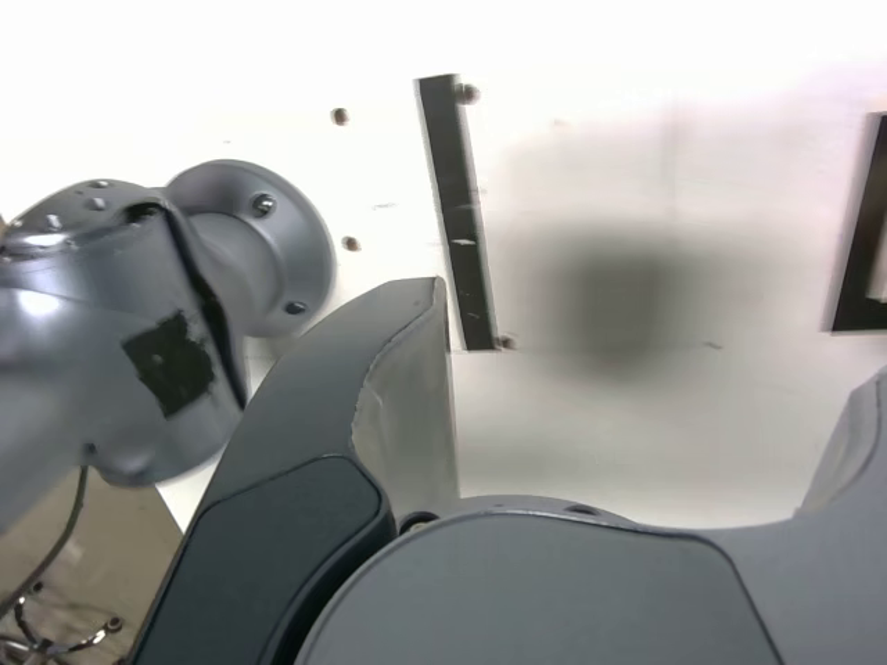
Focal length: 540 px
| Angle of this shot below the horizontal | 57 deg |
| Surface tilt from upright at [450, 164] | 90 deg |
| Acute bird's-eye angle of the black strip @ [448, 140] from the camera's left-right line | 80 deg |
